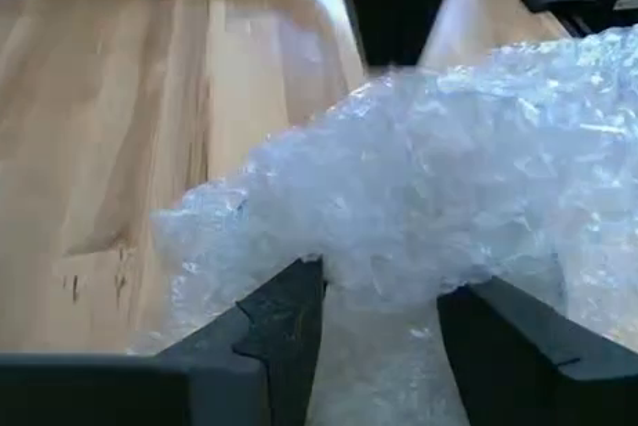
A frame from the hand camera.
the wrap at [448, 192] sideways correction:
1.2 centimetres right.
